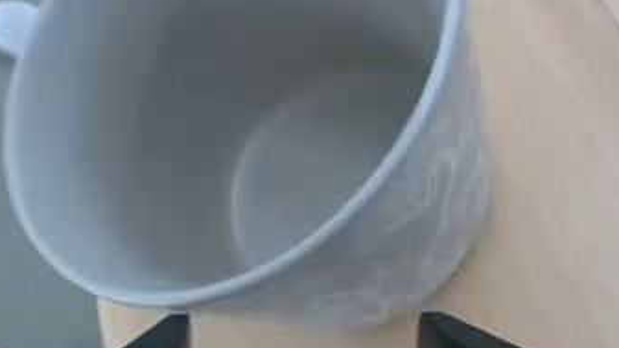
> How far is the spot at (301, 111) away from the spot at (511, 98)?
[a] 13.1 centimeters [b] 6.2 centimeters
b
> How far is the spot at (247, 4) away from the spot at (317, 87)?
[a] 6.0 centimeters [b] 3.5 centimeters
b
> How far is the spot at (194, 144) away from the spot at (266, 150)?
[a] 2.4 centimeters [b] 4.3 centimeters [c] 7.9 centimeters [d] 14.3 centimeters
a
